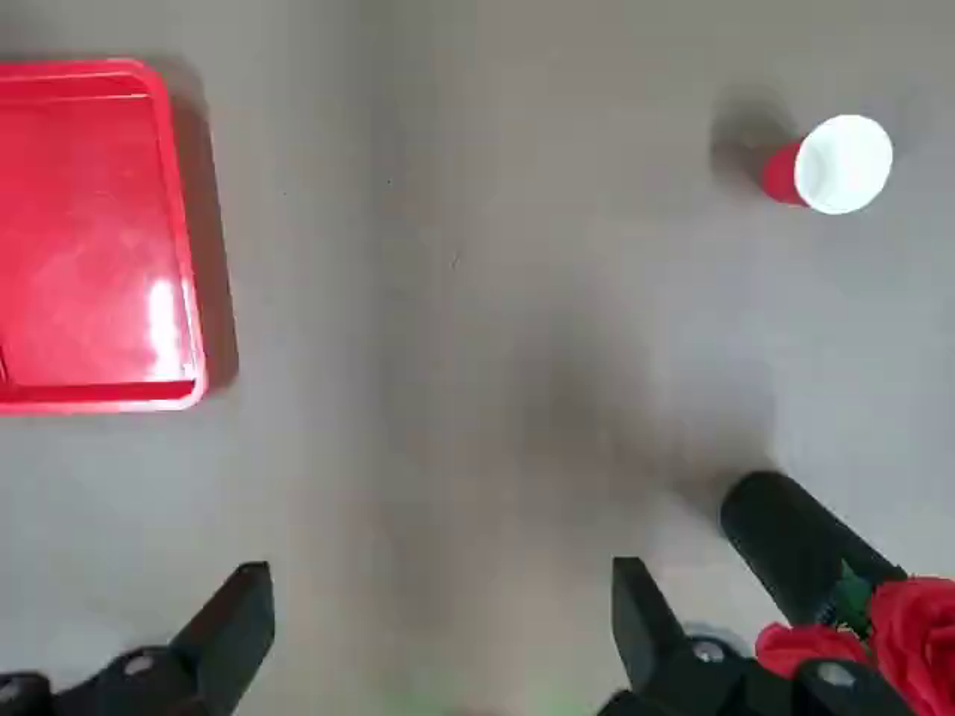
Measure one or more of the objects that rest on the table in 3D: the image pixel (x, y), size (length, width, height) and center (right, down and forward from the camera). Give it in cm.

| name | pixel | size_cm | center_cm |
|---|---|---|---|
| red paper cup | [843, 163] | [7.9, 7.6, 7.5] | [30.2, -16.8, 50.8] |

